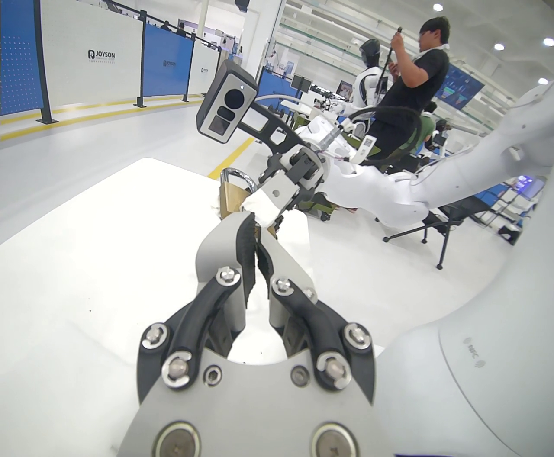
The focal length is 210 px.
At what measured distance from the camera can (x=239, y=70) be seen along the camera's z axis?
6.99 inches

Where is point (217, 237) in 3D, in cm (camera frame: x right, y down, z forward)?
(-2.2, 0.4, 10.3)

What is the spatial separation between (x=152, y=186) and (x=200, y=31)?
5.759 meters

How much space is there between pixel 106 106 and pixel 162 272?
3.269 metres

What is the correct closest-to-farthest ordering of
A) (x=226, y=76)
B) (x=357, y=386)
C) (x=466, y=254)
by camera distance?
(x=357, y=386) → (x=226, y=76) → (x=466, y=254)

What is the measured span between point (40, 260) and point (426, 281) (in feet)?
8.308

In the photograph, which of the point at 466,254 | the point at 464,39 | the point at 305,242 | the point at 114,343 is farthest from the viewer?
the point at 464,39

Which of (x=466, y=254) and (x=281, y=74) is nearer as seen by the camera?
(x=466, y=254)

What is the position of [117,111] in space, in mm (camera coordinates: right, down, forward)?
(-1843, -1519, 2519)

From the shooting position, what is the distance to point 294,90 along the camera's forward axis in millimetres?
4768

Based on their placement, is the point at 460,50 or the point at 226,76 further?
the point at 460,50

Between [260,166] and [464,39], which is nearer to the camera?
[260,166]

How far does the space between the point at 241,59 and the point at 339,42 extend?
2.295 m

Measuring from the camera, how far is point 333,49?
15.136 feet

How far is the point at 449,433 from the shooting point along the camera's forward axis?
22.6 cm

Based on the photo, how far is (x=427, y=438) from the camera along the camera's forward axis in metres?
0.244

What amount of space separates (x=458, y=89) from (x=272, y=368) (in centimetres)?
658.8

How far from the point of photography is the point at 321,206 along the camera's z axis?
6.713ft

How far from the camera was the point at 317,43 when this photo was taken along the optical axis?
4.629m

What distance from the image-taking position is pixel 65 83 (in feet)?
5.885

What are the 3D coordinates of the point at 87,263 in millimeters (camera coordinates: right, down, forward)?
(-303, 57, 347)

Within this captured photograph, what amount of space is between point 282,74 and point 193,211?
5967 mm

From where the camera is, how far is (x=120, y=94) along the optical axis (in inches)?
99.21
